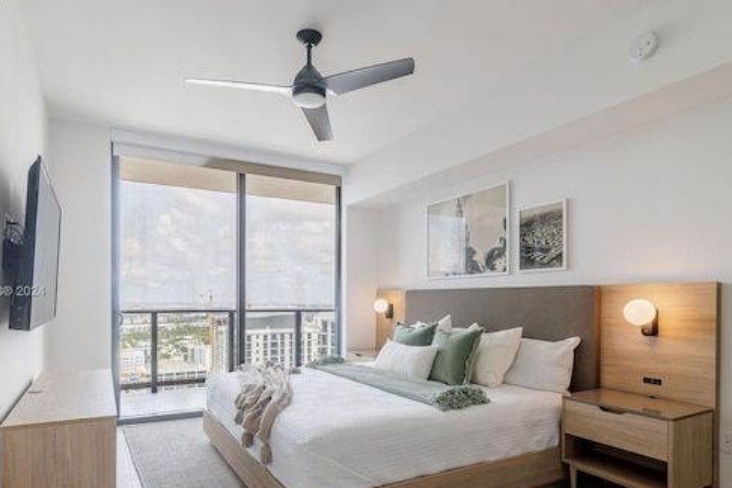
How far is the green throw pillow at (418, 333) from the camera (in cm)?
400.8
